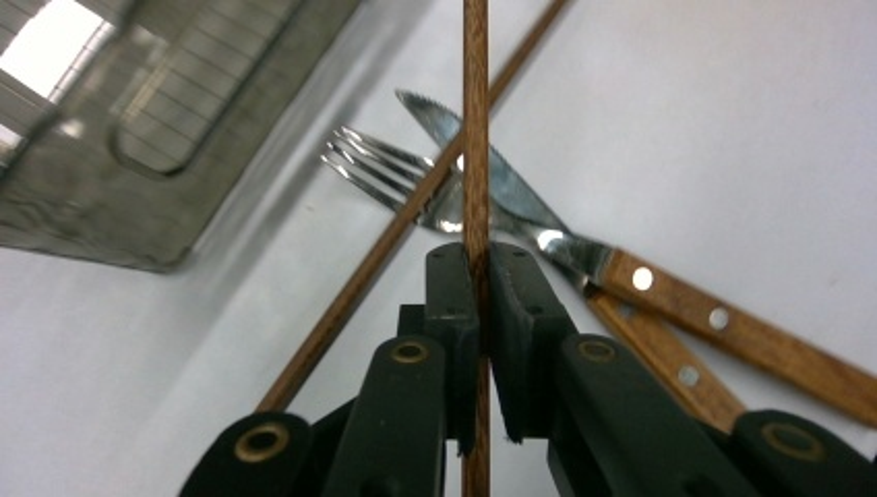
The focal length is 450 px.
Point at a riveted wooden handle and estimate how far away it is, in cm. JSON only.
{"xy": [633, 280], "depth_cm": 13.9}
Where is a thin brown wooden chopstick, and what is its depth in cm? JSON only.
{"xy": [315, 346], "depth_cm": 16.2}
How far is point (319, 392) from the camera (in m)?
0.159
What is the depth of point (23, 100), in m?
0.097
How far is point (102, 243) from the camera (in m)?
0.132
